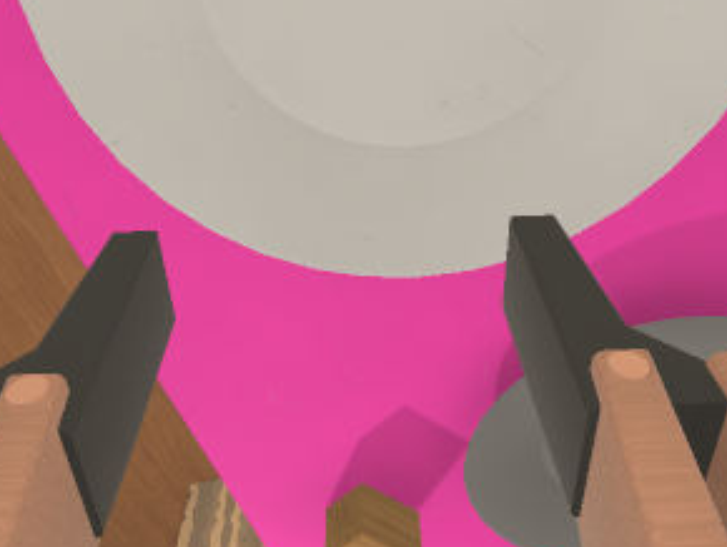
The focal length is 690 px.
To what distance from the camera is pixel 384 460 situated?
1.222 feet

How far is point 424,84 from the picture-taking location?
9.23 inches

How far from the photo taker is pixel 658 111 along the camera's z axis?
231 mm

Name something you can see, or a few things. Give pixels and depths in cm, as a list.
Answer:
- block (372, 535): 36.4 cm

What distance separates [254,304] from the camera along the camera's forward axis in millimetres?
304

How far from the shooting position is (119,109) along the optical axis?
0.227 m

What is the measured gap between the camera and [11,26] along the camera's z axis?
8.83 inches

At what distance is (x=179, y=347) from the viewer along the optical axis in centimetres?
32.0
